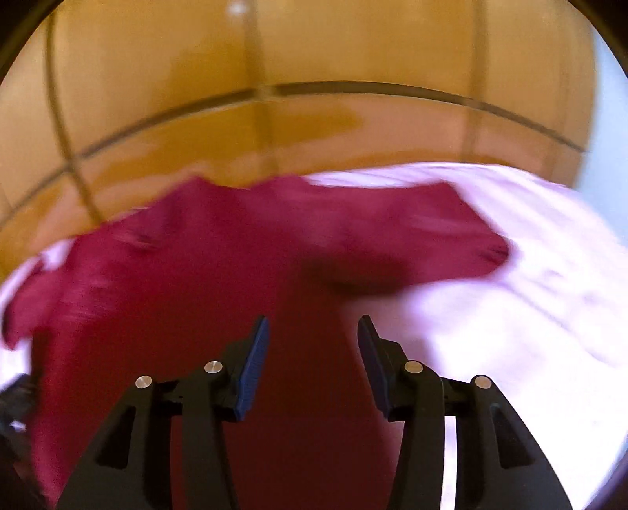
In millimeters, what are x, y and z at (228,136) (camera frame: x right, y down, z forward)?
(-131, -194, 320)

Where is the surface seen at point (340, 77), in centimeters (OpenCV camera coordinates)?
(3.9, -27.3, 27.9)

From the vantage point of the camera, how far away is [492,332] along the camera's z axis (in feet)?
0.493

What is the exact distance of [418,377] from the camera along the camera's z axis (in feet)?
0.225

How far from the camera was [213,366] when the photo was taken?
0.243ft

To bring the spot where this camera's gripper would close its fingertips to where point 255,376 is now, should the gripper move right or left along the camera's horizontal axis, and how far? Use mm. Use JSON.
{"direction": "left", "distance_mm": 24}

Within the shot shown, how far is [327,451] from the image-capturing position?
106mm

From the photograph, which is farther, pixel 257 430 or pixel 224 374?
pixel 257 430

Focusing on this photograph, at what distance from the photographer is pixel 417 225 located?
0.685 ft

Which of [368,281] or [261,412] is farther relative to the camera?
[368,281]

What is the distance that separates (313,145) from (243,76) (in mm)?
159

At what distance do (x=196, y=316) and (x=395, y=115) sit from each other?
0.399 meters

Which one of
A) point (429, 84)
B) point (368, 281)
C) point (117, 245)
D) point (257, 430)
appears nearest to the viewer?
point (257, 430)

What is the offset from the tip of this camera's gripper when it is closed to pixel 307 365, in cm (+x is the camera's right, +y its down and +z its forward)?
(-0.5, 2.9, 1.6)

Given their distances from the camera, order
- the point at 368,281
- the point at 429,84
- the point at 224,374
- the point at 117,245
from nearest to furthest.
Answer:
the point at 224,374 → the point at 368,281 → the point at 117,245 → the point at 429,84

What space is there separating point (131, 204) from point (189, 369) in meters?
0.380

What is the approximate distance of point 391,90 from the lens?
11.76 inches

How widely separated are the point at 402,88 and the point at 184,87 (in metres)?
0.335

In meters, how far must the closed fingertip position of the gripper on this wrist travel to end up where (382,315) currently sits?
0.064

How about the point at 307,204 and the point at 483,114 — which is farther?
the point at 483,114

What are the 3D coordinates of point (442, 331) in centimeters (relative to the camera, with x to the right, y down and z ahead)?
(9.5, 5.1, 15.7)

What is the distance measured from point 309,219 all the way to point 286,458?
194 millimetres

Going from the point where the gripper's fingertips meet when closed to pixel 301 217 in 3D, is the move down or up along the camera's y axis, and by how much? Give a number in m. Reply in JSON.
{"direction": "up", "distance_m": 0.080}

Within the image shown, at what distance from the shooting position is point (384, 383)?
0.071 meters

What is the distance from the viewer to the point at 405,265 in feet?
0.636

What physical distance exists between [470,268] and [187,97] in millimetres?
419

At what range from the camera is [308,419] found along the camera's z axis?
0.120 meters
